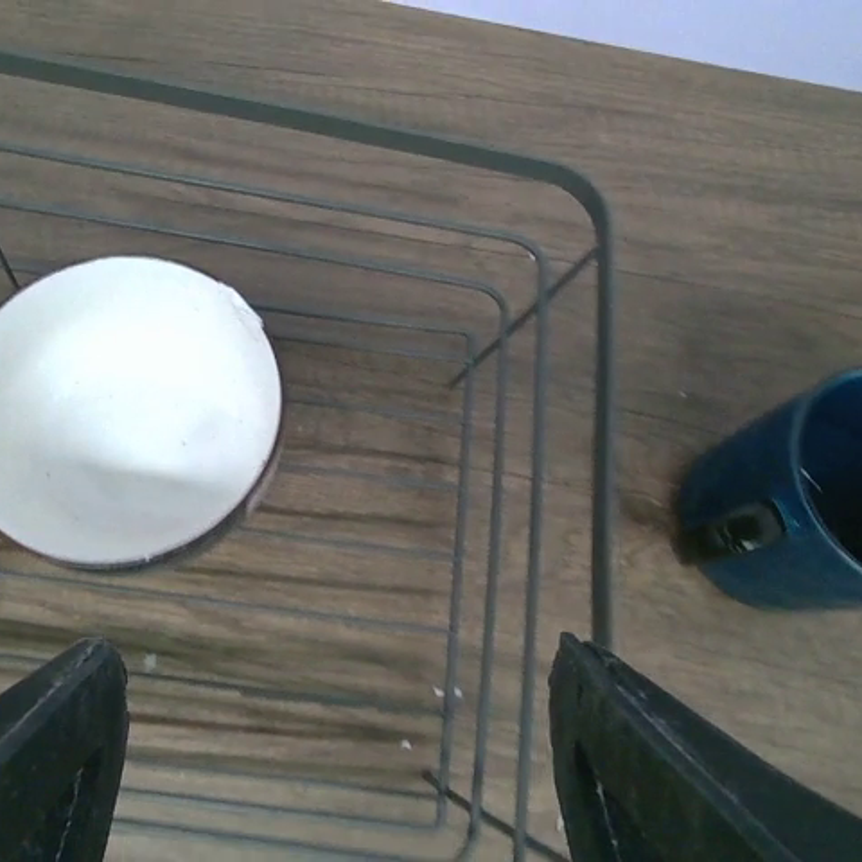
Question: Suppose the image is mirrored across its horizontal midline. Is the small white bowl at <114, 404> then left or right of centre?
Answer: left

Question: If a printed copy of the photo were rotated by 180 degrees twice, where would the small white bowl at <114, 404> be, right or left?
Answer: left

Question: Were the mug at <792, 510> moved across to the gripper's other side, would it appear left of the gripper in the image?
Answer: yes

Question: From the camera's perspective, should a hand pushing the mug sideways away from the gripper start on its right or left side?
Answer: left

